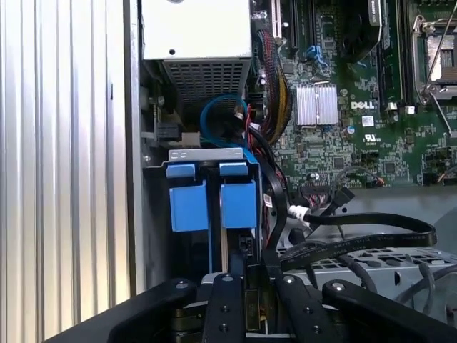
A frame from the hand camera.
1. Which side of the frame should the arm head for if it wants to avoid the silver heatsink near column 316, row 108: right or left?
left
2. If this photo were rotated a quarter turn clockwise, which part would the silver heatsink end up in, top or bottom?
bottom
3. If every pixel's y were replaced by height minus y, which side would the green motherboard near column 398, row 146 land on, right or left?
right
